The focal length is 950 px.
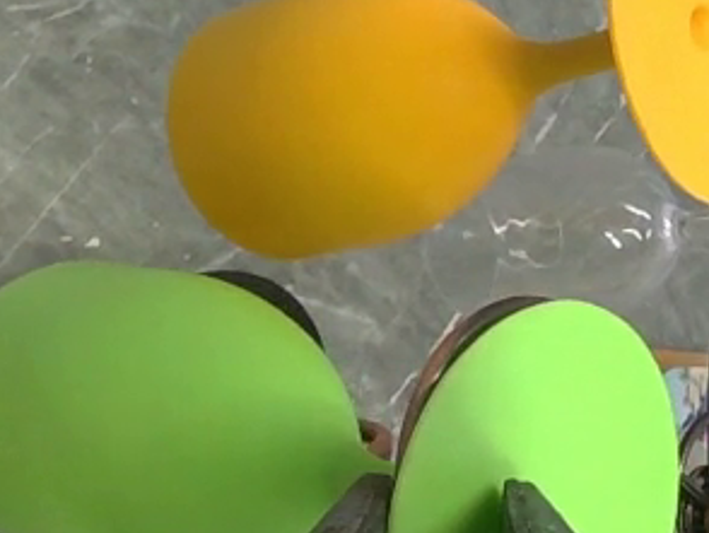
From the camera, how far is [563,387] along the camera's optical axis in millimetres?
154

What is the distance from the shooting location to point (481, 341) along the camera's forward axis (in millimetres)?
143

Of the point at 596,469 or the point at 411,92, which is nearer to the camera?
the point at 596,469

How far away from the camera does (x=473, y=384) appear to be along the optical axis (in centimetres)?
14.1

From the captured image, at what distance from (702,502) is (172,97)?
192 millimetres

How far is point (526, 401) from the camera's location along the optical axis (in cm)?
14.8

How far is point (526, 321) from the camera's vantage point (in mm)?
148

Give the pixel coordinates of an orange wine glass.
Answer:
(350, 104)

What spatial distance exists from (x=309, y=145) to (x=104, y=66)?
0.240 m

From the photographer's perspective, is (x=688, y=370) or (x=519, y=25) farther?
(x=688, y=370)

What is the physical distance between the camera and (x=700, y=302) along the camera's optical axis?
2.654 feet

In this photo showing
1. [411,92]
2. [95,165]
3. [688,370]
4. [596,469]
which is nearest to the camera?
[596,469]

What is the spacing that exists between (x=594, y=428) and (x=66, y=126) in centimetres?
35.4

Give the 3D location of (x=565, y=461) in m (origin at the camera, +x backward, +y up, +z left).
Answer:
(-0.155, -0.033, -0.036)

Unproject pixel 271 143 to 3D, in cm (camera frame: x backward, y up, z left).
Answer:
(-26.8, 3.3, 2.2)

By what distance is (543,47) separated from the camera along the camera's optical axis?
23.6cm

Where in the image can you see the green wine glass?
[148, 432]

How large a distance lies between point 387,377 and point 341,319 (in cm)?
5.0

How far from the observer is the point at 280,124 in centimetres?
26.4
